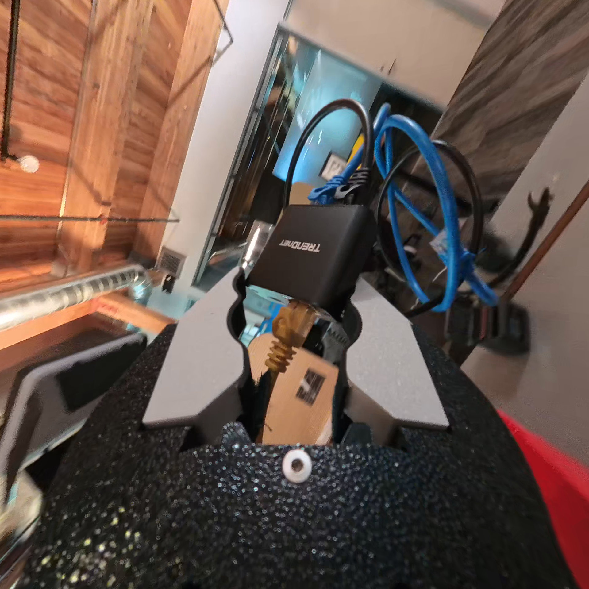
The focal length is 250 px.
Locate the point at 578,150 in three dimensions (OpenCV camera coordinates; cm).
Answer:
(48.0, -24.3, 41.7)

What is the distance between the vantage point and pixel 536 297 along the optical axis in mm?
380

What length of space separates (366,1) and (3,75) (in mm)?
3802

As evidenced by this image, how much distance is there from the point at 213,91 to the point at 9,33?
2078mm

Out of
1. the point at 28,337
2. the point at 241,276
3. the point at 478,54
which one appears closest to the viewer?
the point at 241,276

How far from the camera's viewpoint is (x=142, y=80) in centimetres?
280.9

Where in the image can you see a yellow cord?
(286, 337)

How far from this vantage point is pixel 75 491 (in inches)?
1.93

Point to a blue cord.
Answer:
(450,204)

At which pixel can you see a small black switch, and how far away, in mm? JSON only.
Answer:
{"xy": [312, 254], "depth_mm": 110}

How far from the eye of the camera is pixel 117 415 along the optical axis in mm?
62

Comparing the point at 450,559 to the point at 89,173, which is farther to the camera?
the point at 89,173

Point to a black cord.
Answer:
(296, 153)

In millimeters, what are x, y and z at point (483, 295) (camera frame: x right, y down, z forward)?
(127, 1, 167)

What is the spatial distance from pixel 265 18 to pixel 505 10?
2.786 meters

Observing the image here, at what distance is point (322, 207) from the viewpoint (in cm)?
11.9

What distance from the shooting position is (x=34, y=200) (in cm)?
226.8

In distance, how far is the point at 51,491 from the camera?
49 millimetres

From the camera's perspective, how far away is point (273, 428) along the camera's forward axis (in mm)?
522

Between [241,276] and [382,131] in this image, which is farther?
[382,131]

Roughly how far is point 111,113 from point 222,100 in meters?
1.588
